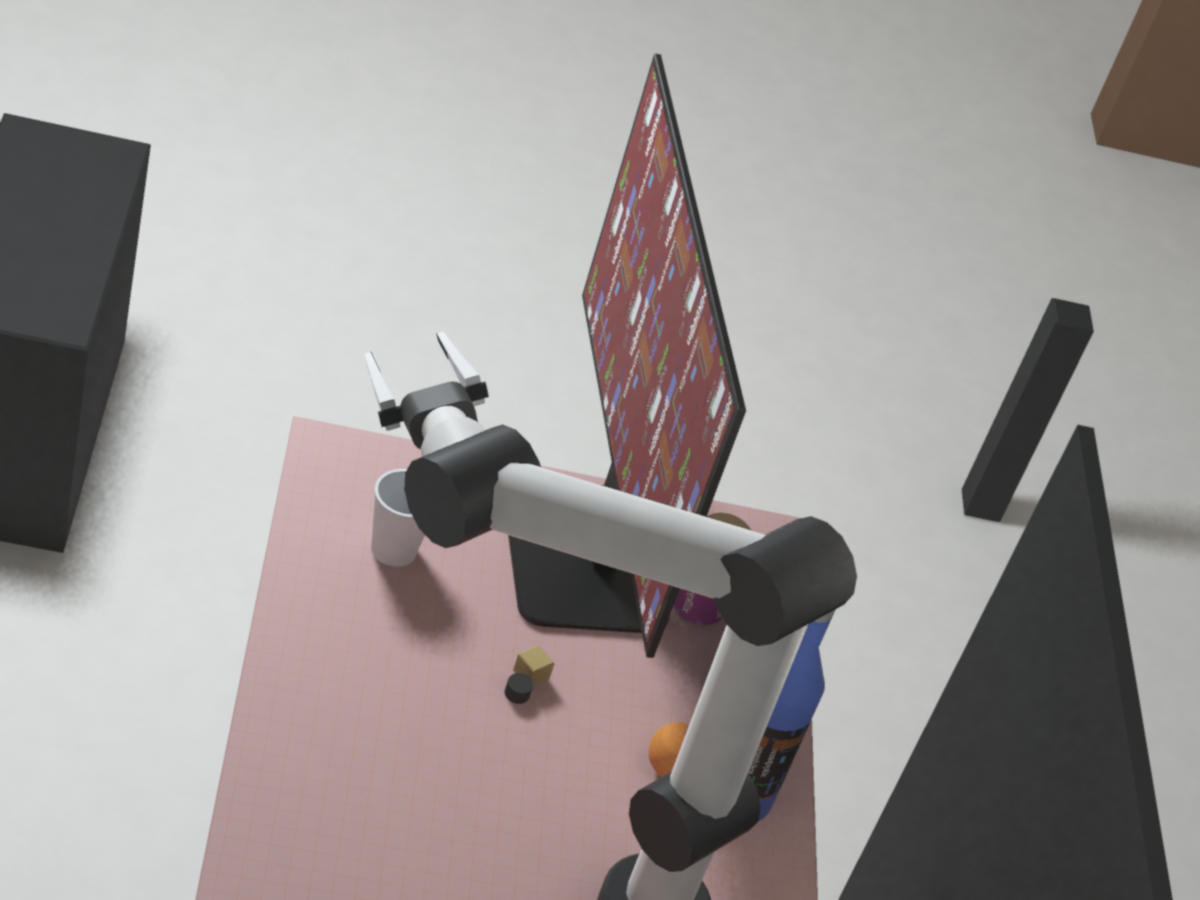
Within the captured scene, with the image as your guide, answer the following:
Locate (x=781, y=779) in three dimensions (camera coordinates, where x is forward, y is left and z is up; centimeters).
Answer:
(243.1, -18.3, -33.3)

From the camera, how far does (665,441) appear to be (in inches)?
93.95

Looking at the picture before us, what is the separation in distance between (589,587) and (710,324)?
47.3 centimetres

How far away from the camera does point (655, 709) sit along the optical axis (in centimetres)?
254.7

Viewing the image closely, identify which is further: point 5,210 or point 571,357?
point 571,357

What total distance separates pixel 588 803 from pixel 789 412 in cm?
200.3

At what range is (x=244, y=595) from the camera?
3732mm

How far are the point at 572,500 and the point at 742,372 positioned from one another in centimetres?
238.3

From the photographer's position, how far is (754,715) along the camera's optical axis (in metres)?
2.10

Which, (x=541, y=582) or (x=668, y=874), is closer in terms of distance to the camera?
(x=668, y=874)

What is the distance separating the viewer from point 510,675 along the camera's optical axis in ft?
8.23

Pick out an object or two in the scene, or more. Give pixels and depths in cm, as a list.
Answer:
- cube (534, 665): 251.3 cm
- cup (393, 522): 255.3 cm

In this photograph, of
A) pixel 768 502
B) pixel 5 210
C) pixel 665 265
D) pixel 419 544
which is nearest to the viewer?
pixel 665 265

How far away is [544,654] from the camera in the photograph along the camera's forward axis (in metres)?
2.53

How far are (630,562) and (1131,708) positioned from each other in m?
0.65

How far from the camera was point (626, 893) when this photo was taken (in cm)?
231.8

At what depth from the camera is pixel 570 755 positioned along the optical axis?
8.116 ft

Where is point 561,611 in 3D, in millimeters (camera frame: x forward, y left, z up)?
(2604, 42, -175)
